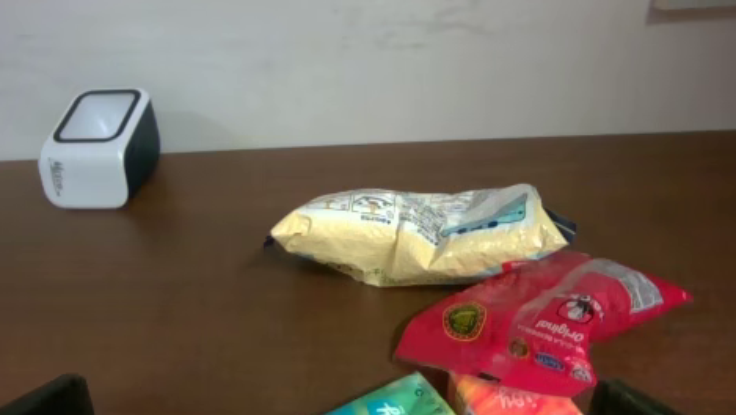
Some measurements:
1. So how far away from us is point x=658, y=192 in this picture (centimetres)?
50.4 cm
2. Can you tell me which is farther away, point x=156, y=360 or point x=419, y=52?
point x=419, y=52
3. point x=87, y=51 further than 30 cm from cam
yes
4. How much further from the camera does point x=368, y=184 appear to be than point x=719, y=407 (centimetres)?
24.4 cm
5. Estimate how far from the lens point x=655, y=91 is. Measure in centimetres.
60.9 cm
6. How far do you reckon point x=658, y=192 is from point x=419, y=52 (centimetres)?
28.2 cm
